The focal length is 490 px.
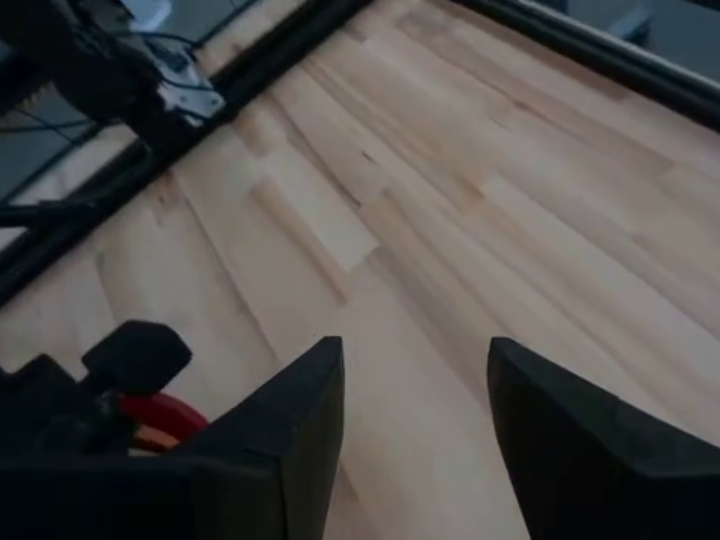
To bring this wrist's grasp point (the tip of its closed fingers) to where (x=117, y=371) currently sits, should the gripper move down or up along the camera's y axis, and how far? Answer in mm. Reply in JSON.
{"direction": "down", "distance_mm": 32}

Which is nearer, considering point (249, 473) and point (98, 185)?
point (249, 473)

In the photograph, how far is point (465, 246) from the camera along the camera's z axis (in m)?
0.411

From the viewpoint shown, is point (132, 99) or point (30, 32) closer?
point (30, 32)

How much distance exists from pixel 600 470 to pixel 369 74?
56.0 centimetres

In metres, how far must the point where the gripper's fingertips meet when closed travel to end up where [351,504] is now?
0.283

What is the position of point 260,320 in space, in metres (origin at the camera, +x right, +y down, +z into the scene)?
(-0.093, 0.047, 0.456)

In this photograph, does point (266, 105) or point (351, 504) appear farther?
point (266, 105)

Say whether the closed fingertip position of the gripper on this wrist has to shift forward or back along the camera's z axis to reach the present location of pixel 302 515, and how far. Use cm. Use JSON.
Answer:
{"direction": "back", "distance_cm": 3.9}

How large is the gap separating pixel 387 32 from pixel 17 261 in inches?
21.56

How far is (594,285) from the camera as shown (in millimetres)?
355

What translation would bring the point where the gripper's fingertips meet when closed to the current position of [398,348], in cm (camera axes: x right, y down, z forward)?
(1.9, 4.4, 28.2)

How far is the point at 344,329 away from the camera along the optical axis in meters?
0.418

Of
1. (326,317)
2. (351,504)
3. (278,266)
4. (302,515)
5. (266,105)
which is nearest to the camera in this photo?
(302,515)

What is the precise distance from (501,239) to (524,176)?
6.4cm

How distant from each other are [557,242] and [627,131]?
119 millimetres

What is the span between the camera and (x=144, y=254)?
22.14 inches

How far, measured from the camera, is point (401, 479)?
34.4cm

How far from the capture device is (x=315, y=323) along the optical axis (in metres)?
0.432

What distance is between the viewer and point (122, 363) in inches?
9.73

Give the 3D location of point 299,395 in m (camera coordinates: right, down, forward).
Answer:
(-0.009, 0.019, 0.075)

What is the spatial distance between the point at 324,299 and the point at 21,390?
26.2 centimetres

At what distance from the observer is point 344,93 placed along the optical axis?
0.563 meters

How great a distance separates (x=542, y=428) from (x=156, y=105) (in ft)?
2.000

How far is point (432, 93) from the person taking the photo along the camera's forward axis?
510 mm

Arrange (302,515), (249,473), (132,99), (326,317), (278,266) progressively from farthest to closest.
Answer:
(132,99)
(278,266)
(326,317)
(302,515)
(249,473)

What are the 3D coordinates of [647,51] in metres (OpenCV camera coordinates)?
(0.250, -0.190, 0.419)
